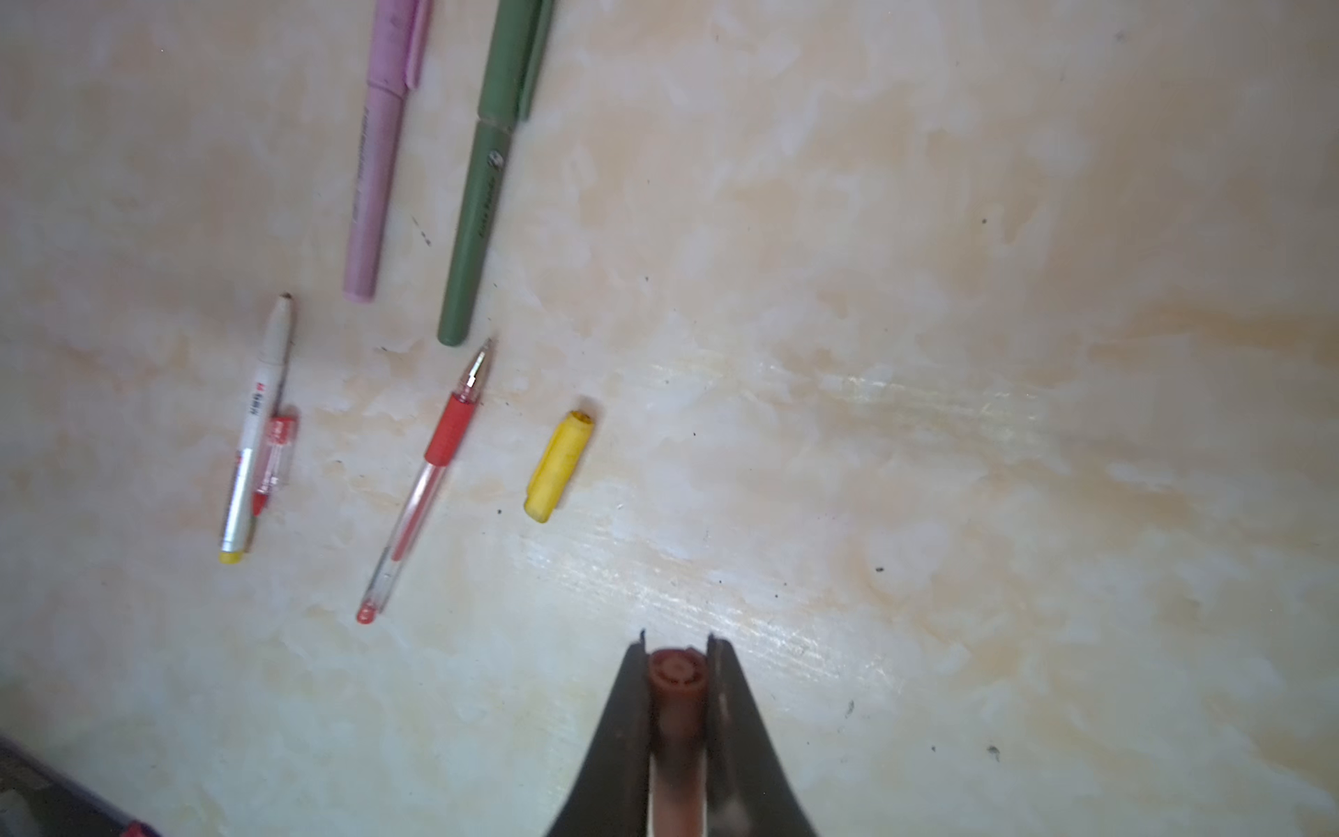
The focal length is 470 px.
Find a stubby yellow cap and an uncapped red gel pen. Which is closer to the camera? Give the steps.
Stubby yellow cap: at (558, 464), depth ≈ 17.7 cm
Uncapped red gel pen: at (424, 478), depth ≈ 20.1 cm
Depths: 17.7 < 20.1
Closer to the camera: stubby yellow cap
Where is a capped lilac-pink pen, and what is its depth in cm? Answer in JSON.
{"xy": [374, 167], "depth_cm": 19.0}
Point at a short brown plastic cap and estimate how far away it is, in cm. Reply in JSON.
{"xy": [675, 677], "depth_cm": 7.7}
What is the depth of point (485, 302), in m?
0.191
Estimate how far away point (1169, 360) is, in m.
0.135
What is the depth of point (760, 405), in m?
0.166
